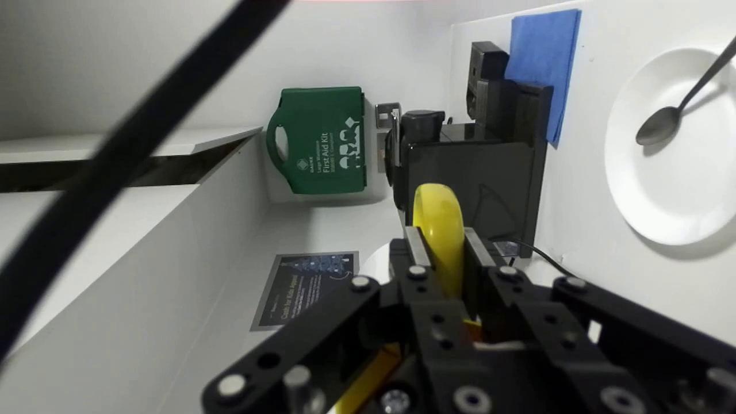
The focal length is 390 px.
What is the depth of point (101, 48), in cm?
118.1
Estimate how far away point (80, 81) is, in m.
1.21
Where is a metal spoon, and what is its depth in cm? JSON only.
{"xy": [660, 127], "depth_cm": 39.4}
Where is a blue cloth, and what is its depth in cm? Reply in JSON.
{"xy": [543, 32], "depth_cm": 65.3}
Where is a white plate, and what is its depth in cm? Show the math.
Position in the image: (670, 177)
Endpoints: (670, 51), (670, 244)
Size in the image = 244 − 51 = 193 px
Real size ≈ 18.6 cm
Depth = focal length × real size ÷ size in the image = 390 × 18.6 ÷ 193 = 37.6 cm
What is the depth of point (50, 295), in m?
0.44
